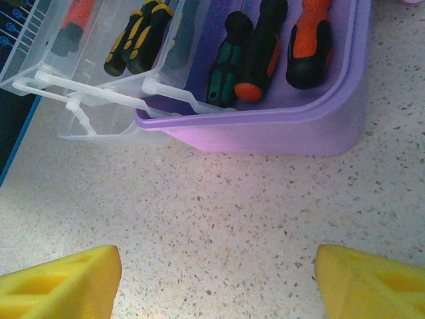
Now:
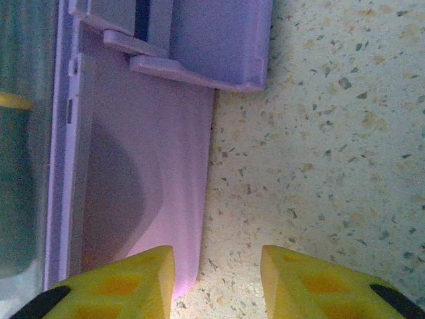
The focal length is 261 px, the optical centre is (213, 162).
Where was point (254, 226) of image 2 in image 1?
[268, 178]
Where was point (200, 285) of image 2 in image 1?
[226, 223]
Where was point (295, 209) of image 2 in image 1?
[294, 165]
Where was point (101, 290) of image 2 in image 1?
on the gripper
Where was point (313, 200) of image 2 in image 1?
[304, 159]
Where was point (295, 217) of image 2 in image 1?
[293, 169]
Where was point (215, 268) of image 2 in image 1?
[239, 209]
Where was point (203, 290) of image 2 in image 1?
[228, 226]
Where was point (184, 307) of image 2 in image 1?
[211, 242]
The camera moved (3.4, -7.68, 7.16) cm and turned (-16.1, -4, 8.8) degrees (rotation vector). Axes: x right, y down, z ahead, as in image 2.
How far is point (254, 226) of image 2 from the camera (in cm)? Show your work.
Same point in image 1: (268, 178)
Lens distortion: small
Without the rotation = (268, 178) rotated by (16.1, 4, -8.8) degrees = (285, 93)
Disparity in y = 93 - 226 = -133 px
Pixels from centre = 93 - 162 = -69 px
Depth = (focal length × move down - pixels from centre × move ahead) / disparity = (261 × (-7.68) - (-69) × 7.16) / (-133) = (-2004.48 - (-494.04)) / (-133) = -1510.44 / (-133) = 11.4 cm
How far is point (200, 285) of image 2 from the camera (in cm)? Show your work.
Same point in image 1: (226, 223)
Lens distortion: small
Without the rotation = (226, 223) rotated by (16.1, 4, -8.8) degrees = (247, 145)
Disparity in y = 145 - 285 = -140 px
Pixels from centre = 145 - 162 = -17 px
Depth = (focal length × move down - pixels from centre × move ahead) / disparity = (261 × (-7.68) - (-17) × 7.16) / (-140) = (-2004.48 - (-121.72)) / (-140) = -1882.76 / (-140) = 13.4 cm
